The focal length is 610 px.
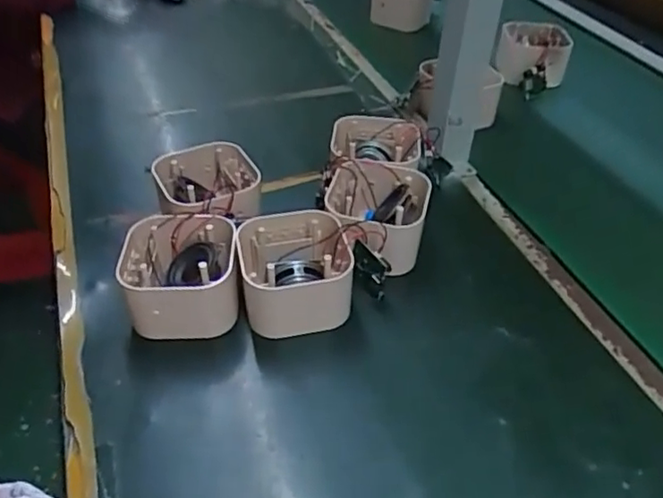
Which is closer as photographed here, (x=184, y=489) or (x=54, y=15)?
(x=184, y=489)

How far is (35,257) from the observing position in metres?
1.459

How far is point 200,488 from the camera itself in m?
0.406

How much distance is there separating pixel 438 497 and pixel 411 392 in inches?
3.17

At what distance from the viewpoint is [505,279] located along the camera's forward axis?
551mm

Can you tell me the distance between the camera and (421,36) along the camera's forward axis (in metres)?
1.029

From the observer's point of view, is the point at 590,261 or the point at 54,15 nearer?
the point at 590,261

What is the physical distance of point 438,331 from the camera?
1.650 feet

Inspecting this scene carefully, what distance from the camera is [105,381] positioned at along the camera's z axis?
0.476m

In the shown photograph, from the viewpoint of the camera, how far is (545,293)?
545mm

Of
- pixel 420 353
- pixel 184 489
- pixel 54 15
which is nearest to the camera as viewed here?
pixel 184 489

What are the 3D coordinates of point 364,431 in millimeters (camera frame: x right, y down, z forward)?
(24, 130, 441)

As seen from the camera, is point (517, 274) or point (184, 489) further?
point (517, 274)

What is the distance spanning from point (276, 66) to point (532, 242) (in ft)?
1.832

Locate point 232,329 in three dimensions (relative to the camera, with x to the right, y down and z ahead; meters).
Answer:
(-0.081, 0.065, 0.502)

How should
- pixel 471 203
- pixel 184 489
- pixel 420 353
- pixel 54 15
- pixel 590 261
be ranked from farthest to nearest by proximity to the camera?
1. pixel 54 15
2. pixel 590 261
3. pixel 471 203
4. pixel 420 353
5. pixel 184 489

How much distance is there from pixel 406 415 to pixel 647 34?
33.63 inches

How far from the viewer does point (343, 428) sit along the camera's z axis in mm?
445

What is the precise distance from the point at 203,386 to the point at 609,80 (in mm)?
702

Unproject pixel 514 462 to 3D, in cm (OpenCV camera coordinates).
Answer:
(12.5, 14.6, 41.9)

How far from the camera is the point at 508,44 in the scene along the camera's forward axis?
886 millimetres

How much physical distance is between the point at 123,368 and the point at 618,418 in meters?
0.375

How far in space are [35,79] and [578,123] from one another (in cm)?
85.8
